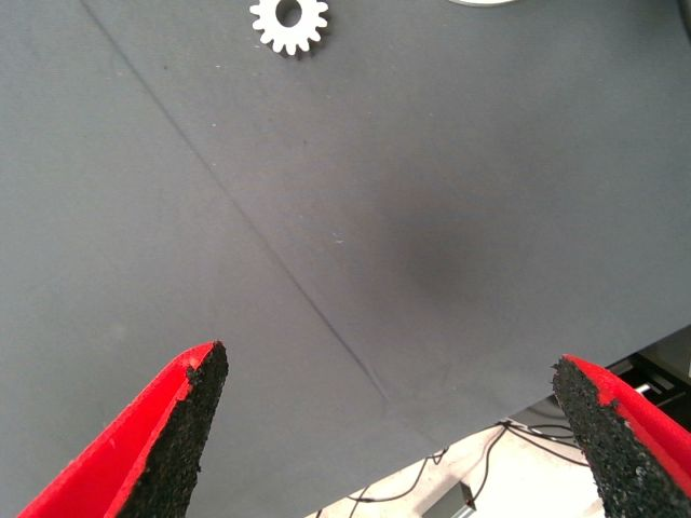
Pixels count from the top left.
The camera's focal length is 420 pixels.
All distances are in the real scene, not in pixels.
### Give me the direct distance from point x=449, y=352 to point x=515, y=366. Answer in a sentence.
Point x=515, y=366 lies at a distance from point x=449, y=352 of about 2.0 in.

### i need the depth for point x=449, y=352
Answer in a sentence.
The depth of point x=449, y=352 is 12.1 in.

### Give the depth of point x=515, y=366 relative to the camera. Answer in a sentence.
Seen from the camera, point x=515, y=366 lies at a depth of 12.2 in.

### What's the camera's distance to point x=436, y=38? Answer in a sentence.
Relative to the camera, point x=436, y=38 sits at a depth of 9.7 in.

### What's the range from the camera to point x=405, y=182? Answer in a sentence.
Point x=405, y=182 appears at a camera distance of 10.7 in.

